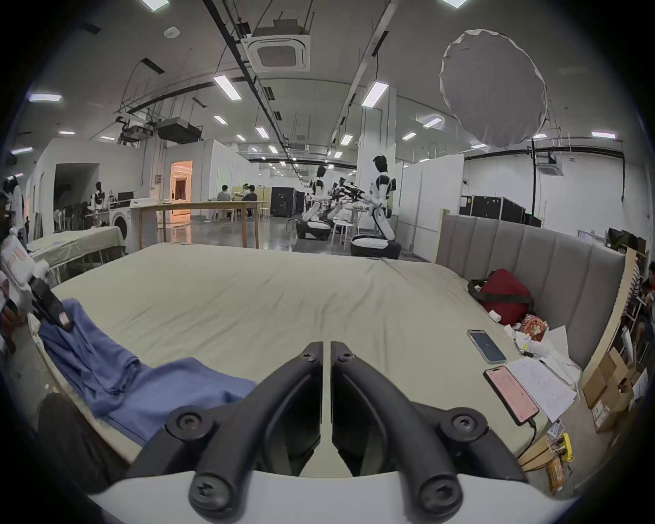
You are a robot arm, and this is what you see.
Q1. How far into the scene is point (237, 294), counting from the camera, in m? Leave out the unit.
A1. 0.560

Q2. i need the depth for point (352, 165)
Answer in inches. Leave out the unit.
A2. 289.1

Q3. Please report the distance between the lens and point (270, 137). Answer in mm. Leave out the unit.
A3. 6815

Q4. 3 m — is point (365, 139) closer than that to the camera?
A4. nope

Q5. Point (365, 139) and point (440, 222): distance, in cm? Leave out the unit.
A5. 549.4

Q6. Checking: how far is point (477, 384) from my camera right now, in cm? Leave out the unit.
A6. 26.4

